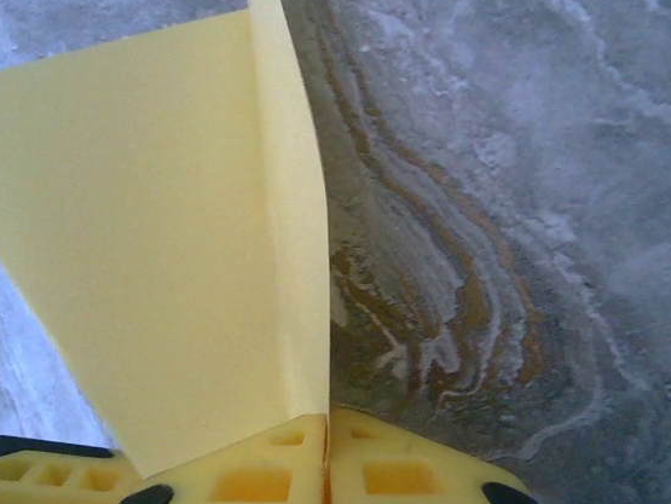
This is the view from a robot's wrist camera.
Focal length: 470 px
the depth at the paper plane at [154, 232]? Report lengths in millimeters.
105 mm.

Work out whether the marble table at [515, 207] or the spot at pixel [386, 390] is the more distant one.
The spot at pixel [386, 390].

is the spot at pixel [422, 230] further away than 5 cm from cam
Yes.

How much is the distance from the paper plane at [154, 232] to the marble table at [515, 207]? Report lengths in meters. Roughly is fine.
0.08 m.

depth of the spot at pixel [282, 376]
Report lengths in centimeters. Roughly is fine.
11 cm.

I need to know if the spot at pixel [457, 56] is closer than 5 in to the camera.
Yes.

